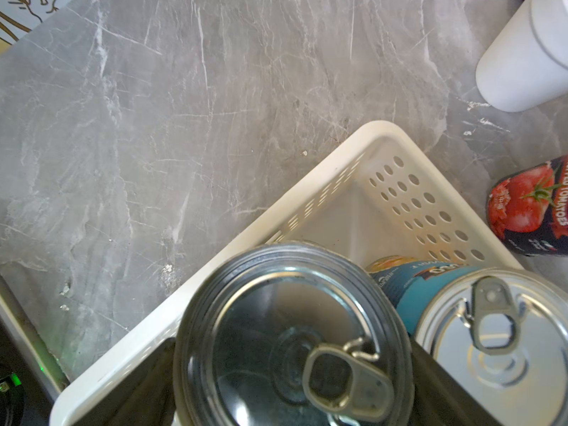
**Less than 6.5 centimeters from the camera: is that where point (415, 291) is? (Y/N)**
N

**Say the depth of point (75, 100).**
Around 24.1 centimeters

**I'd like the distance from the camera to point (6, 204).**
Around 22.9 centimeters

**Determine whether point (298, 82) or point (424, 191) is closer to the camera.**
Point (424, 191)

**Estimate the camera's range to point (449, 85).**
Around 23.8 centimeters

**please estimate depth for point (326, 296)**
Around 8.2 centimeters

